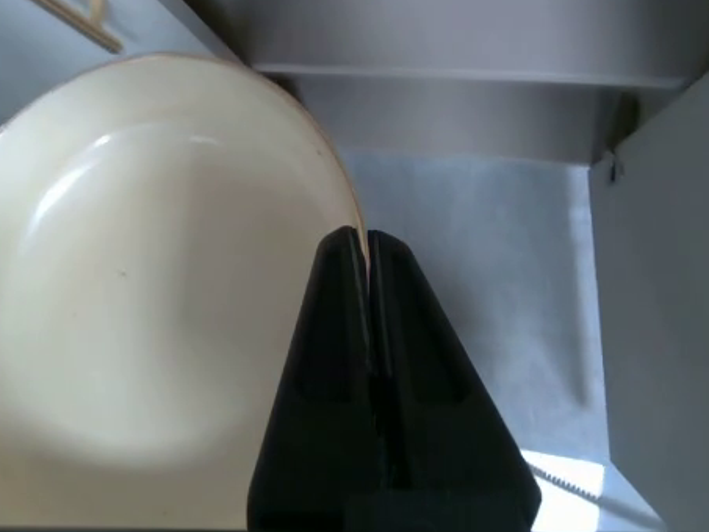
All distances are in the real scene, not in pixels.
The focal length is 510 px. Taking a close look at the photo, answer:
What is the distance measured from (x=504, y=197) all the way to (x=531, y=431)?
1.254 ft

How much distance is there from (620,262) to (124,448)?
56.2cm

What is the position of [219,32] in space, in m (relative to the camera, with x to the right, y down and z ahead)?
(-0.141, -0.245, 0.527)

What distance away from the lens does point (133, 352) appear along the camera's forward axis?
0.165 meters

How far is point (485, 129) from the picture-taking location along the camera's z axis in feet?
2.443

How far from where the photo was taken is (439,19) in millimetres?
488

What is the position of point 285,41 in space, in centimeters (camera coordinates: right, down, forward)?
(-7.0, -22.9, 51.7)

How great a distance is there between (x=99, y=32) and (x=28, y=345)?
265 mm

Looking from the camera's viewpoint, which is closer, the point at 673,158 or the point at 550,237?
the point at 673,158

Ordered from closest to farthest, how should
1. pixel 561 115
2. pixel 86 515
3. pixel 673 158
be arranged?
pixel 86 515, pixel 673 158, pixel 561 115

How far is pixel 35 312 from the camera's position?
164 mm

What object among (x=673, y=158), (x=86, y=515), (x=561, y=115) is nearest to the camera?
(x=86, y=515)

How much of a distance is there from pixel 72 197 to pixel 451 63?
1.320 ft

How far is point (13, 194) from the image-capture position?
16.0 cm

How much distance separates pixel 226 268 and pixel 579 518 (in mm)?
875

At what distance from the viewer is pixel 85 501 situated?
0.149 meters

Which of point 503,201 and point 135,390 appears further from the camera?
point 503,201

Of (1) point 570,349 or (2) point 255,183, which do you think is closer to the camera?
(2) point 255,183

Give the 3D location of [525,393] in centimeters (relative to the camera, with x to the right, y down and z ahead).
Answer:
(27.6, 20.7, 85.1)

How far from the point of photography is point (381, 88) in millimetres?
771

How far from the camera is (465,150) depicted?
2.462 feet

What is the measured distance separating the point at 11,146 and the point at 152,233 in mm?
51

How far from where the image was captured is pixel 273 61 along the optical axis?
20.41 inches
